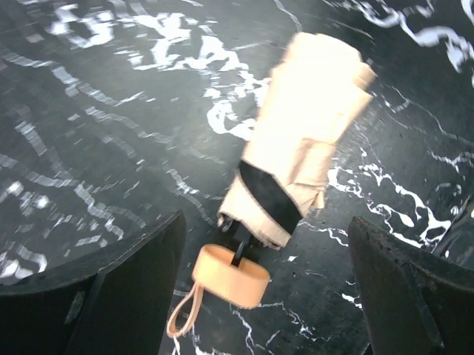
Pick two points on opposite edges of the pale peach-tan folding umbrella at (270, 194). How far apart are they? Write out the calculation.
Actual span ≈ 5.6 cm
Edge pixels: (234, 178), (308, 211)
Span in the image = √((308 - 234)² + (211 - 178)²) = 81 px
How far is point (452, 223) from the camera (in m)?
0.266
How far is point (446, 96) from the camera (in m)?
0.259
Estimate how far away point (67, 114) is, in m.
0.238
